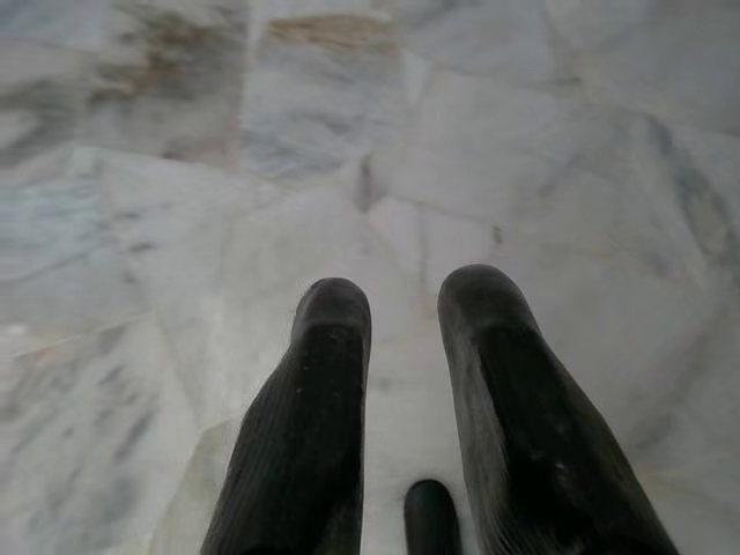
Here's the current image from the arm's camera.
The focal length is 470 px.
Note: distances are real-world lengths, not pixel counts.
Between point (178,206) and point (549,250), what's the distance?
It's about 25.9 inches.
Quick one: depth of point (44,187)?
Estimated at 34.0 inches.
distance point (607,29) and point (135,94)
Roughly 37.9 inches in a straight line.
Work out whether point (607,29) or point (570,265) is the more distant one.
My answer is point (607,29).
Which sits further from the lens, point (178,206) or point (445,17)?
Point (445,17) is farther.
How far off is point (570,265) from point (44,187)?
Looks like 38.0 inches.
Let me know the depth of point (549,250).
Somewhere near 31.6 inches.
